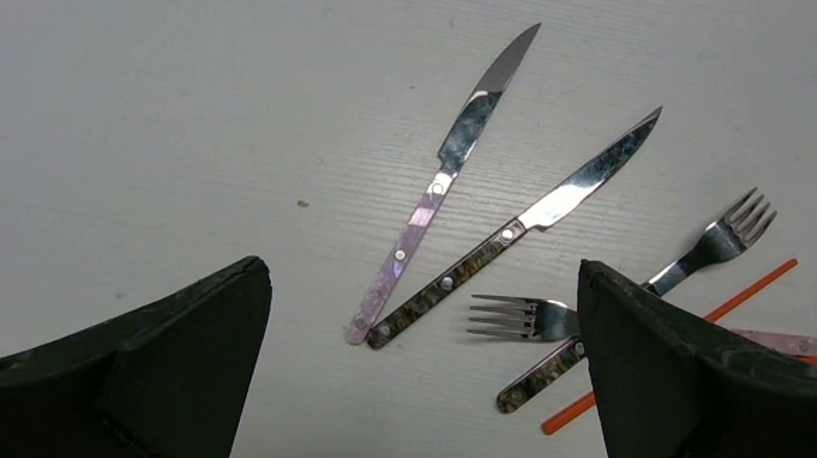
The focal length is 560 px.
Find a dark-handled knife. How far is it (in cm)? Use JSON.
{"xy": [587, 179], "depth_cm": 34.5}
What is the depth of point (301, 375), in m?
0.32
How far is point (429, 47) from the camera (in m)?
0.36
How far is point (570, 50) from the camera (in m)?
0.36
